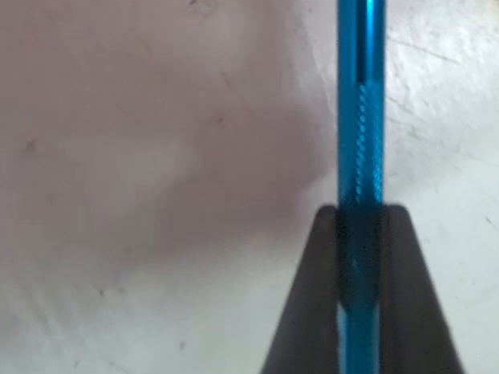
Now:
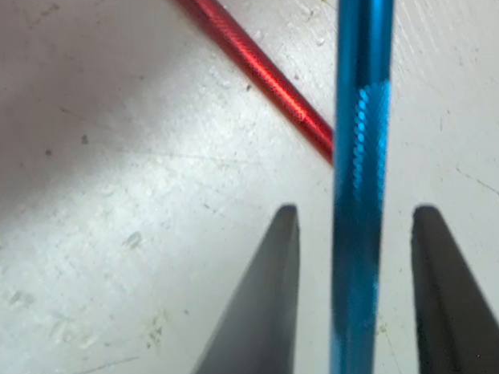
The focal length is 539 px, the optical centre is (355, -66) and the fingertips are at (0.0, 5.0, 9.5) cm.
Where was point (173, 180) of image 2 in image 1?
[459, 181]
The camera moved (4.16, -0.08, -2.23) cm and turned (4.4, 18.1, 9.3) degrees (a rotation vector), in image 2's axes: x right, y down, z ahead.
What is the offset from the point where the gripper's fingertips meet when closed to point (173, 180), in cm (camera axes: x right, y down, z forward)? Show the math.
Same point in image 1: (459, 181)
Lens distortion: small
Without the rotation = (459, 181) rotated by (-4.4, -18.1, -9.3) degrees = (331, 220)
Shift in x = 331 − 173 = 158 px
Pixels from centre = 331 − 355 = -24 px
Depth = (focal length × move right − pixels from centre × move ahead) / shift = (539 × 4.16 − (-24) × (-2.23)) / 158 = (2242.24 − 53.52) / 158 = 2188.72 / 158 = 13.9 cm
Right of the camera ≈ -4.7 cm
Down from the camera ≈ 5.9 cm
From the fingertips = (right, down, depth) − fingertips = (-4.7, 5.9, 13.9) − (0.0, 5.0, 9.5) = (-4.7, 0.9, 4.4) cm
Would the fingertips close on that exact spot? no
